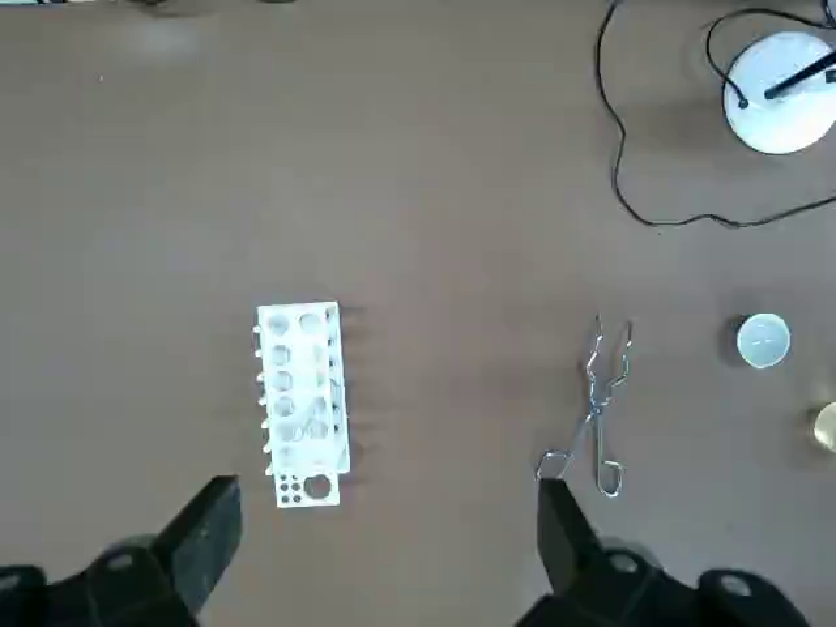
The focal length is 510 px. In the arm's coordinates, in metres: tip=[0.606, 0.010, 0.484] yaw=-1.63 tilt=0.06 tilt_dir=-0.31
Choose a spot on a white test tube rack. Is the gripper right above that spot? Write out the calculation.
White test tube rack: pixel (301, 402)
Where the gripper would land: (414, 336)
Offset right in the picture ≈ -0.121 m
Offset up in the picture ≈ -0.064 m
Picture right, in the arm's axes = (cos(yaw), sin(yaw)) = (cos(-1.63), sin(-1.63)) = (-0.059, -0.998)
Picture up, in the arm's axes = (-sin(yaw), cos(yaw)) = (0.998, -0.059)
Move = offset right * picture right + offset up * picture up = -0.121 * (-0.059, -0.998) + (-0.064) * (0.998, -0.059) = (-0.057, 0.125) m
Target = tip + move = (0.606, 0.010) + (-0.057, 0.125) = (0.549, 0.135) m
Length of the move = sqrt((-0.057)^2 + 0.125^2) = 0.137 m
Lined up (within 0.02 m)? 0.137 >= 0.02, so no
